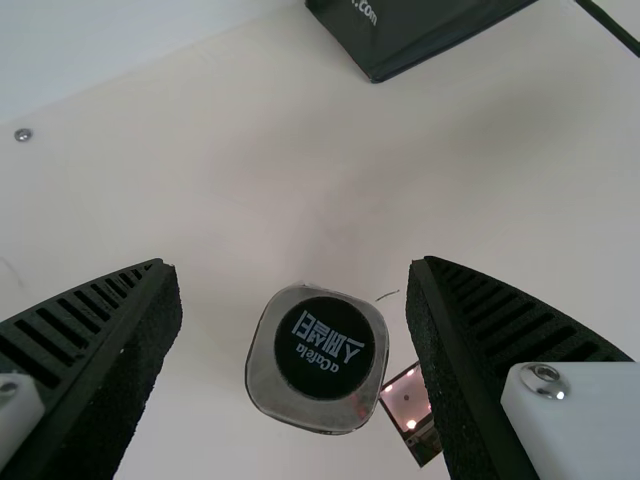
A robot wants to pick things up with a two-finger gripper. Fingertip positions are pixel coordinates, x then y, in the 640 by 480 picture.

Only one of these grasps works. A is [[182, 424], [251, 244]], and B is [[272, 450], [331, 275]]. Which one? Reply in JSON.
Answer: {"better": "B", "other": "misses"}

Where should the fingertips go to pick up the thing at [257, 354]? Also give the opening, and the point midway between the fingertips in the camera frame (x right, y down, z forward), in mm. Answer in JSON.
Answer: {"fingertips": [[232, 332], [399, 387]], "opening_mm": 79, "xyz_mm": [-2, 56, 174]}

